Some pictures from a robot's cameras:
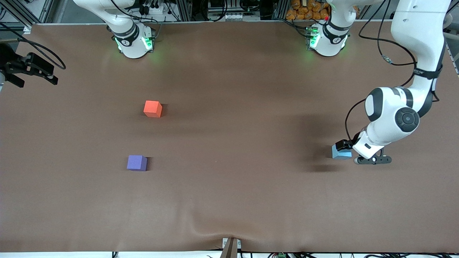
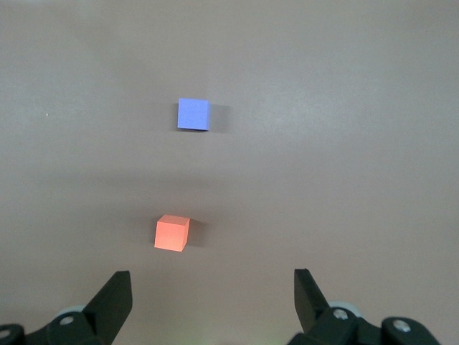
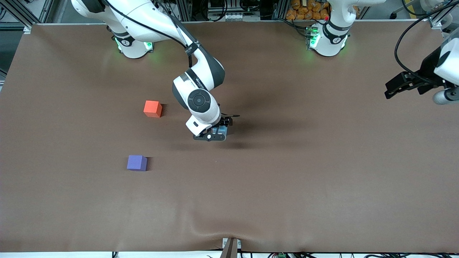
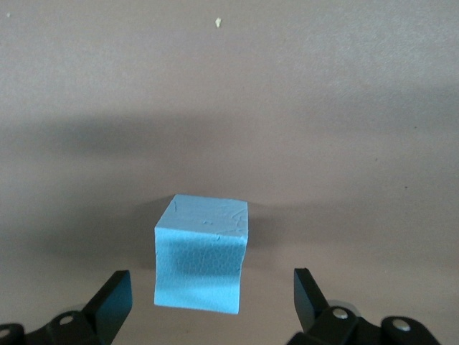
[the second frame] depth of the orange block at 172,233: 60.9 cm
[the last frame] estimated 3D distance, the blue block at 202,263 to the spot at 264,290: 10.3 cm
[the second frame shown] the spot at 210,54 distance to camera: 61.2 cm
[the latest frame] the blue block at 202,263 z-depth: 17.2 cm
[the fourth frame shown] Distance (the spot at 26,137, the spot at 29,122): 1.3 cm
